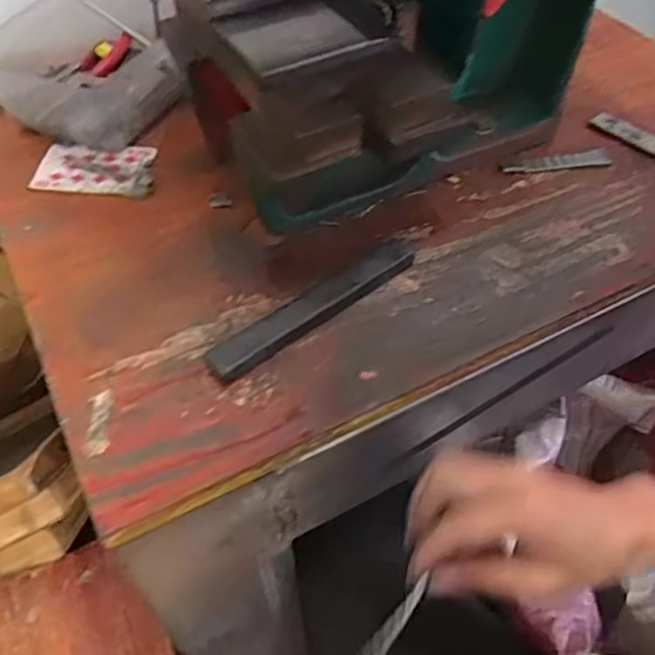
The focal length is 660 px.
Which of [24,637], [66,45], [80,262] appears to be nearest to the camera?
[80,262]

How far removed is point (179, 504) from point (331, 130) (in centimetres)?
21.7

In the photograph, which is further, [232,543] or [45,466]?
[45,466]

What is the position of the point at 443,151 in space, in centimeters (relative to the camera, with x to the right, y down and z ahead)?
(8.5, -12.8, 48.5)

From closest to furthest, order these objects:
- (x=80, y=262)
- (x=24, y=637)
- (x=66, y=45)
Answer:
(x=80, y=262) < (x=24, y=637) < (x=66, y=45)

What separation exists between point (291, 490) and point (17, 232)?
10.83 inches

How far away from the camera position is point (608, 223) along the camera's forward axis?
0.463 meters

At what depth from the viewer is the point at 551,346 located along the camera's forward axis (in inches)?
16.95

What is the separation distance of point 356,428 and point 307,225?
160 millimetres

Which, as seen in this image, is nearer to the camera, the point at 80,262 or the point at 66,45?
the point at 80,262

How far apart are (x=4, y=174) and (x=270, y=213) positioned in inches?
8.66

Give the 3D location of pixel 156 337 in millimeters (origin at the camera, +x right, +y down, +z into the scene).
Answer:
(-105, 6, 409)

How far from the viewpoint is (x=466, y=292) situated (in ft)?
1.390

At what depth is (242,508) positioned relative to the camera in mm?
374

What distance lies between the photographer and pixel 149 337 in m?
0.410

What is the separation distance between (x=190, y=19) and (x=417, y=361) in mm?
271

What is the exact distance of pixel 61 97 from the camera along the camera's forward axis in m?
0.501

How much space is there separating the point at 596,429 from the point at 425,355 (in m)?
0.418

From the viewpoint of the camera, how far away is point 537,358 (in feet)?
1.413

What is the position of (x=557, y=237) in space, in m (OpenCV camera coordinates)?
(0.158, -0.062, 0.457)

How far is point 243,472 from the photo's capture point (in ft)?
1.161

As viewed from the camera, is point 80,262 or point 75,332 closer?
point 75,332

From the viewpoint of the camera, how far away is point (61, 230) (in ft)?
1.551
